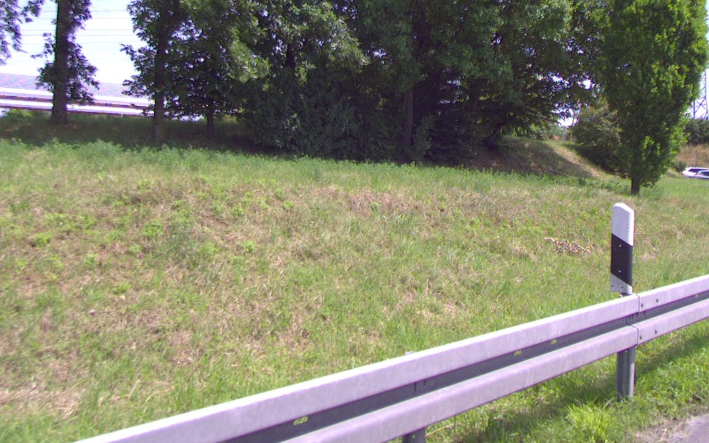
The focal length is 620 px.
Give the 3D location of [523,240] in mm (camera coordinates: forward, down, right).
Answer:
(9937, 279, 2715)

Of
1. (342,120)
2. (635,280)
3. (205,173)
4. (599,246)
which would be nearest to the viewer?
(635,280)

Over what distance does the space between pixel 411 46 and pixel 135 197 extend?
985cm

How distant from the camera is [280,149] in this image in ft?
55.3

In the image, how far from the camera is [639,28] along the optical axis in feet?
51.8

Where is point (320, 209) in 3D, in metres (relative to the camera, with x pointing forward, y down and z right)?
(8.87, -0.17, -0.48)

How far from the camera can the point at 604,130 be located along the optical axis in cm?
2996

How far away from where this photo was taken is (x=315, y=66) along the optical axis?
16587 mm

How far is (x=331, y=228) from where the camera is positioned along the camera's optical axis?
8.50 metres

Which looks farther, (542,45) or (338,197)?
(542,45)

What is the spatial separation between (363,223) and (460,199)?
120 inches

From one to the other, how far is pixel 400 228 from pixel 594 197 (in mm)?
7035

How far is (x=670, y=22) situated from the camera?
1550cm

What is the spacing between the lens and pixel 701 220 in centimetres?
1475

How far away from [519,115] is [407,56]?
9550mm

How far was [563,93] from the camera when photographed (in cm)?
2390

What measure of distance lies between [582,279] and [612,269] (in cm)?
135

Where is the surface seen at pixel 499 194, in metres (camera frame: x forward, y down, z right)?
(12.51, -0.53, 2.94)

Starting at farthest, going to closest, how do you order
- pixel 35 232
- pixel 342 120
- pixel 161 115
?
pixel 342 120, pixel 161 115, pixel 35 232

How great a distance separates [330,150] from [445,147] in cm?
510

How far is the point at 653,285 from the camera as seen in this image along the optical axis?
8.79 m

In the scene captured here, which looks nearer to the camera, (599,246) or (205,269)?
(205,269)

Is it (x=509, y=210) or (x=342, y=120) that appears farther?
(x=342, y=120)
